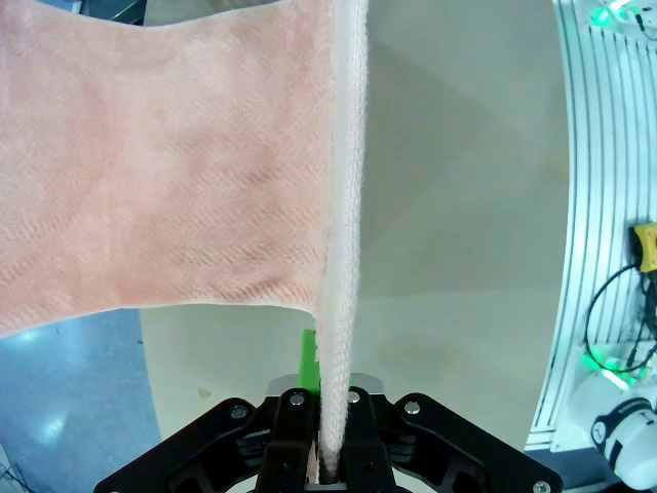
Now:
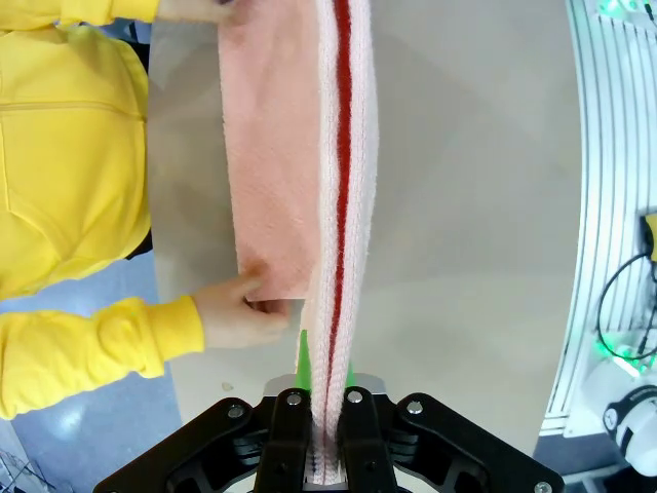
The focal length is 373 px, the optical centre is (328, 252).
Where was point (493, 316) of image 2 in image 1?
[477, 326]
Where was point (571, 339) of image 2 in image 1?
[558, 352]
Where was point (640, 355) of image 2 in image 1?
[628, 368]
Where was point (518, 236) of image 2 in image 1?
[504, 244]
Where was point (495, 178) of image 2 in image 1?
[480, 184]
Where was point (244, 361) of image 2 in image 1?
[222, 367]
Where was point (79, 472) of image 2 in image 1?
[61, 479]
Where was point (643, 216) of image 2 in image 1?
[632, 227]
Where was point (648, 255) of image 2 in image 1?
[637, 266]
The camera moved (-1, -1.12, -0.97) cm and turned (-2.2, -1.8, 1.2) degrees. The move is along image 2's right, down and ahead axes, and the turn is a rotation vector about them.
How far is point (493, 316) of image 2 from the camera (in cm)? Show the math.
In image 1: (477, 326)
Lens distortion: too large to triangulate
Estimated depth ~ 45.5 cm
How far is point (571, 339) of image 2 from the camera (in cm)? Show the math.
In image 1: (558, 352)
Lens distortion: too large to triangulate
Estimated depth ~ 57.5 cm
